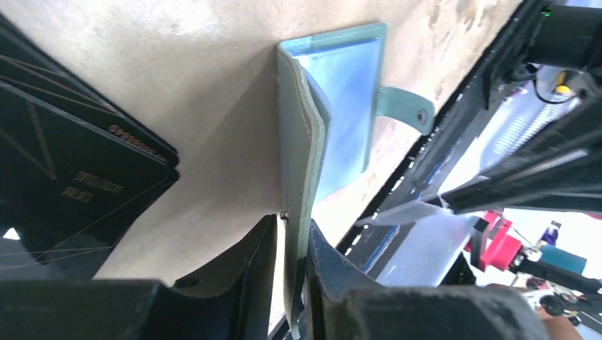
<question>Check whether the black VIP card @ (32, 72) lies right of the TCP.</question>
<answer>no</answer>
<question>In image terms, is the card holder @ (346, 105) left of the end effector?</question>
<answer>no</answer>
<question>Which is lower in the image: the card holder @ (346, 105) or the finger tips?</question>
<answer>the finger tips</answer>
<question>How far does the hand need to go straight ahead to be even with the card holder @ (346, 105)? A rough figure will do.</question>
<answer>0.07 m</answer>
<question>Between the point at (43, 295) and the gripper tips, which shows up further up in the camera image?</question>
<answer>the gripper tips</answer>
